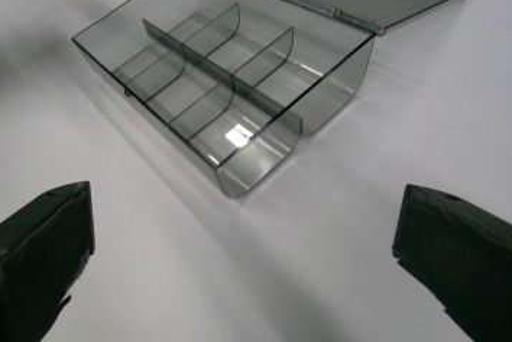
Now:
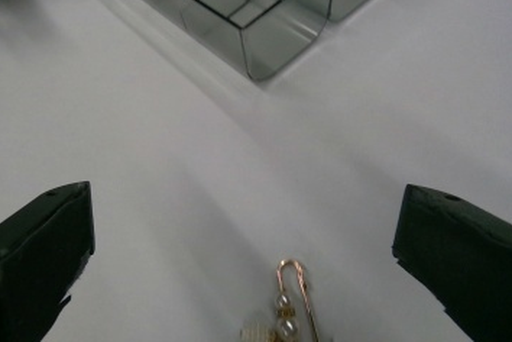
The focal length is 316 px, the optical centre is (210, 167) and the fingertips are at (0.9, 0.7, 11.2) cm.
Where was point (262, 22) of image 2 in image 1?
[236, 157]
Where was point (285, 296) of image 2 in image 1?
out of view
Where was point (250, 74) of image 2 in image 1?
[228, 194]
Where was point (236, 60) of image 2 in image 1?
[214, 182]
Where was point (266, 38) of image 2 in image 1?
[240, 166]
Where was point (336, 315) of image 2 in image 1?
out of view
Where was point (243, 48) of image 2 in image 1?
[219, 181]
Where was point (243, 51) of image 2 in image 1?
[219, 182]
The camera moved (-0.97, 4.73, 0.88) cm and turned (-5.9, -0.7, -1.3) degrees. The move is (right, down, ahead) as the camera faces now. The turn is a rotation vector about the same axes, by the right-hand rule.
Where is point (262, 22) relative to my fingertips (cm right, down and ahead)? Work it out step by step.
In image 1: (236, 157)
Lens distortion: small
With the camera's turn undone = (236, 157) rotated by (5.9, 0.7, 1.3) degrees = (241, 125)
Shift in y = 125 - 22 = 103 px
Pixels from centre = 125 - 167 = -42 px
Depth = (focal length * move down - pixels from centre * move ahead) / shift = (316 * 4.73 - (-42) * 0.88) / 103 = (1494.68 - (-36.96)) / 103 = 1531.64 / 103 = 14.9 cm
Right of the camera = (x - centre x) * depth / focal length = (262 - 210) * 14.9 / 316 = 2.5 cm
Down from the camera = (y - centre y) * depth / focal length = (22 - 167) * 14.9 / 316 = -6.8 cm
From the fingertips = (right, down, depth) - fingertips = (2.5, -6.8, 14.9) - (0.9, 0.7, 11.2) = (1.6, -7.5, 3.7) cm
Between the fingers? no
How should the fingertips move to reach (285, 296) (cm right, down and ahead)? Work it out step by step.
In image 1: out of view, so can't triangulate
Depth: about 13.0 cm
Right of the camera = (x - centre x) * depth / focal length = (285 - 210) * 13.0 / 316 = 3.1 cm
Down from the camera = (y - centre y) * depth / focal length = (296 - 167) * 13.0 / 316 = 5.3 cm
From the fingertips = (right, down, depth) - fingertips = (3.1, 5.3, 13.0) - (0.9, 0.7, 11.2) = (2.2, 4.6, 1.8) cm
Between the fingers? no
